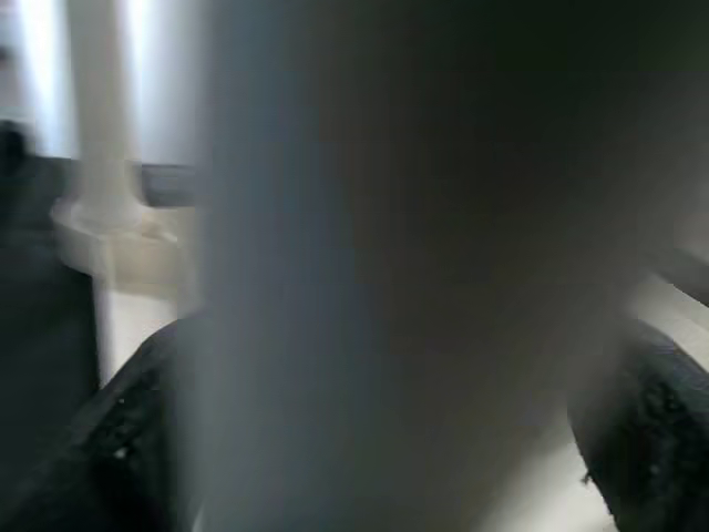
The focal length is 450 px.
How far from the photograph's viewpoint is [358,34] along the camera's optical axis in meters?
0.035

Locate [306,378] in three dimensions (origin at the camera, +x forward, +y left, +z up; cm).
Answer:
(5.2, 0.6, -1.3)

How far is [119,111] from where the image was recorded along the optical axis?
0.989ft

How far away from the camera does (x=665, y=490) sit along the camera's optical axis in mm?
63

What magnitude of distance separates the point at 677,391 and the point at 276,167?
6.2 centimetres

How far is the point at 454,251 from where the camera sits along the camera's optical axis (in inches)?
1.74

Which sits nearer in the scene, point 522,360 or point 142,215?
point 522,360

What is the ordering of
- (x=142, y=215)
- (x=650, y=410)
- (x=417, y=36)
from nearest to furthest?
(x=417, y=36) < (x=650, y=410) < (x=142, y=215)

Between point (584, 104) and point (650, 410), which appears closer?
point (584, 104)

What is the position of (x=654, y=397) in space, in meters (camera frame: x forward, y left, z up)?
(0.065, -0.043, -0.019)

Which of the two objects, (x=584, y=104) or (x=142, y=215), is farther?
(x=142, y=215)

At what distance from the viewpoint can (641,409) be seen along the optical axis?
0.221 feet

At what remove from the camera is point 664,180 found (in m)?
0.078

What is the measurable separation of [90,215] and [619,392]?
1.098 feet

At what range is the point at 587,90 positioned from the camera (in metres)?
0.038

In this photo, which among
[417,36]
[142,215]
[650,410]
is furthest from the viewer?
[142,215]

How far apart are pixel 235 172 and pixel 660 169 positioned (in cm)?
6.3

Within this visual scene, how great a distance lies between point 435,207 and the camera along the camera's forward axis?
41mm

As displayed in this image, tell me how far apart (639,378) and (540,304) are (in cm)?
2.9

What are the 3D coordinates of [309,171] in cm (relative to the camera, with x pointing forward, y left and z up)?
(4.0, 0.4, 0.8)

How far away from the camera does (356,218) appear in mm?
42

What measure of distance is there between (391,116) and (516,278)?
0.021 metres

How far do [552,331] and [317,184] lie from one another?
3.2 centimetres
